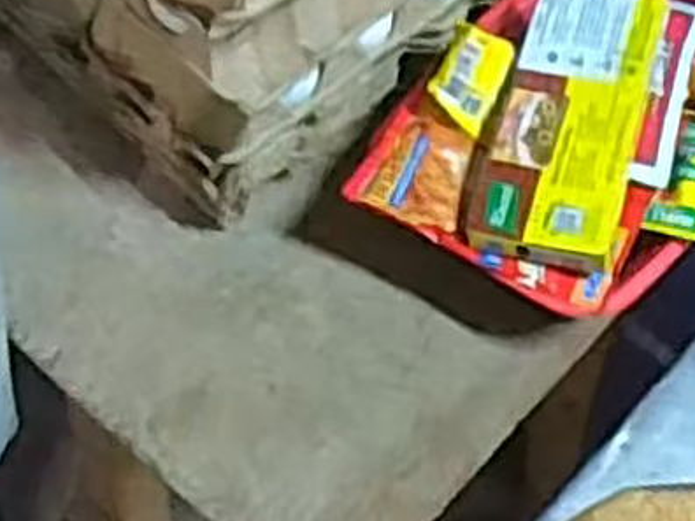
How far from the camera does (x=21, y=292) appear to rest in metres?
0.59

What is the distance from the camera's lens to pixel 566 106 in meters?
0.57

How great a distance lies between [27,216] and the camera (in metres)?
0.61

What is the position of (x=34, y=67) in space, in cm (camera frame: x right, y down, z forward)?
(-15.8, -9.8, 64.8)

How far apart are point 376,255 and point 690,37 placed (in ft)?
0.61

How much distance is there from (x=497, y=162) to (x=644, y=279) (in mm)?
83

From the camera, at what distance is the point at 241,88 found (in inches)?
20.73

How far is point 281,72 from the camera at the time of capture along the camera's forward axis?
0.56m

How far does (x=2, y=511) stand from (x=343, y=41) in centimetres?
93.6

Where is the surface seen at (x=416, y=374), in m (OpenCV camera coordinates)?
(0.031, 0.051, 0.573)

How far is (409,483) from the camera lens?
21.42 inches

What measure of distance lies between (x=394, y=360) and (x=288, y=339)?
49mm

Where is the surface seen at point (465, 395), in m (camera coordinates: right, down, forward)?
(0.053, 0.060, 0.566)

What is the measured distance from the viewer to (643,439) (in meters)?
0.71

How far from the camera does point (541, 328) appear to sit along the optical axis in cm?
58.2

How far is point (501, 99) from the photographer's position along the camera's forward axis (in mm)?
586

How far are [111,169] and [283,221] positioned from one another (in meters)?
0.09
